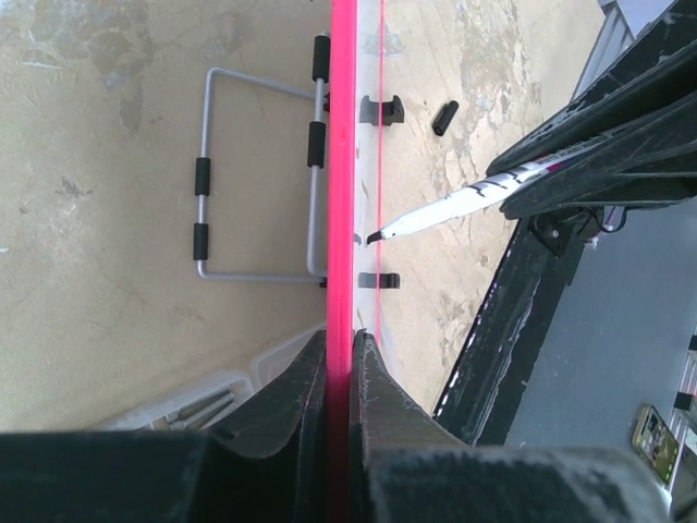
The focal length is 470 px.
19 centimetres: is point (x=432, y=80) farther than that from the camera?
Yes
